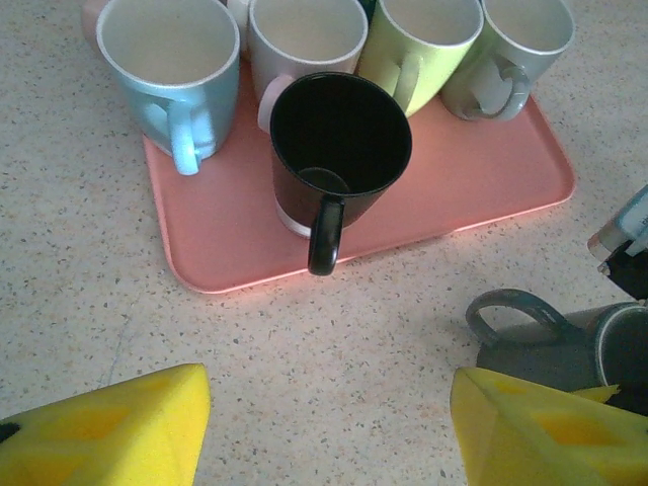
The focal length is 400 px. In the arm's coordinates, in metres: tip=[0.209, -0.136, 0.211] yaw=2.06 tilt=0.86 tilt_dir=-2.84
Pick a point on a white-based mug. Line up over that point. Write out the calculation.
White-based mug: at (298, 37)
Spot straight below the gripper: (270, 392)
Offset right in the picture ≈ 0.001 m
Offset up in the picture ≈ 0.238 m
Picture right, in the arm's axes = (cos(yaw), sin(yaw)) = (cos(2.06), sin(2.06)) = (-0.470, 0.883)
Picture up, in the arm's axes = (-sin(yaw), cos(yaw)) = (-0.883, -0.470)
Move = offset right * picture right + offset up * picture up = 0.001 * (-0.470, 0.883) + 0.238 * (-0.883, -0.470) = (-0.211, -0.111) m
New position = tip + move = (0.209, -0.136) + (-0.211, -0.111) = (-0.002, -0.247) m
Length of the move = sqrt((-0.211)^2 + (-0.111)^2) = 0.238 m
Lined up before moving (within 0.02 m)? 0.238 >= 0.02, so no
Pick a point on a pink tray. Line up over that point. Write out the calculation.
Pink tray: at (476, 172)
Spot straight below the gripper: (270, 392)
Offset right in the picture ≈ 0.182 m
Offset up in the picture ≈ 0.194 m
Picture right, in the arm's axes = (cos(yaw), sin(yaw)) = (cos(2.06), sin(2.06)) = (-0.470, 0.883)
Picture up, in the arm's axes = (-sin(yaw), cos(yaw)) = (-0.883, -0.470)
Move = offset right * picture right + offset up * picture up = 0.182 * (-0.470, 0.883) + 0.194 * (-0.883, -0.470) = (-0.257, 0.070) m
New position = tip + move = (0.209, -0.136) + (-0.257, 0.070) = (-0.048, -0.066) m
Length of the move = sqrt((-0.257)^2 + 0.070^2) = 0.266 m
Lined up before moving (within 0.02 m)? 0.266 >= 0.02, so no
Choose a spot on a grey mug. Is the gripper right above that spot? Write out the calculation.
Grey mug: at (524, 34)
Spot straight below the gripper: (270, 392)
Offset right in the picture ≈ 0.195 m
Offset up in the picture ≈ 0.286 m
Picture right, in the arm's axes = (cos(yaw), sin(yaw)) = (cos(2.06), sin(2.06)) = (-0.470, 0.883)
Picture up, in the arm's axes = (-sin(yaw), cos(yaw)) = (-0.883, -0.470)
Move = offset right * picture right + offset up * picture up = 0.195 * (-0.470, 0.883) + 0.286 * (-0.883, -0.470) = (-0.344, 0.038) m
New position = tip + move = (0.209, -0.136) + (-0.344, 0.038) = (-0.135, -0.098) m
Length of the move = sqrt((-0.344)^2 + 0.038^2) = 0.346 m
Lined up (within 0.02 m)? 0.346 >= 0.02, so no
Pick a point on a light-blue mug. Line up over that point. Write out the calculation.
Light-blue mug: at (169, 51)
Spot straight below the gripper: (270, 392)
Offset right in the picture ≈ -0.082 m
Offset up in the picture ≈ 0.205 m
Picture right, in the arm's axes = (cos(yaw), sin(yaw)) = (cos(2.06), sin(2.06)) = (-0.470, 0.883)
Picture up, in the arm's axes = (-sin(yaw), cos(yaw)) = (-0.883, -0.470)
Move = offset right * picture right + offset up * picture up = -0.082 * (-0.470, 0.883) + 0.205 * (-0.883, -0.470) = (-0.142, -0.169) m
New position = tip + move = (0.209, -0.136) + (-0.142, -0.169) = (0.067, -0.305) m
Length of the move = sqrt((-0.142)^2 + (-0.169)^2) = 0.221 m
Lined up before moving (within 0.02 m)? 0.221 >= 0.02, so no
